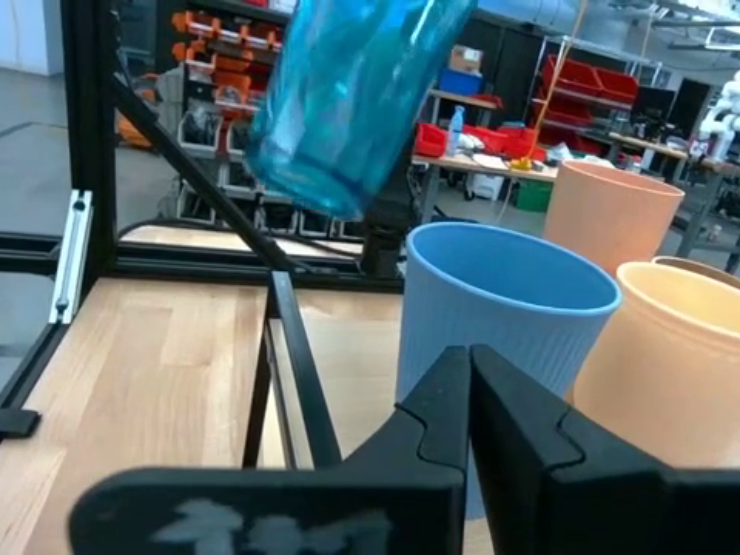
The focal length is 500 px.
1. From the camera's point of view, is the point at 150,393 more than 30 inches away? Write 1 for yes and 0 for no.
0
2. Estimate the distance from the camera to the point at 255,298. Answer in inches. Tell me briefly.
Maybe 25.6 inches.
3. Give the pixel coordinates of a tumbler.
353,93
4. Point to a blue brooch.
There isn't a blue brooch in this view.
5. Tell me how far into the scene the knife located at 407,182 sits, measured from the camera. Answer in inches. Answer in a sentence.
I don't see the knife anywhere in the frame.
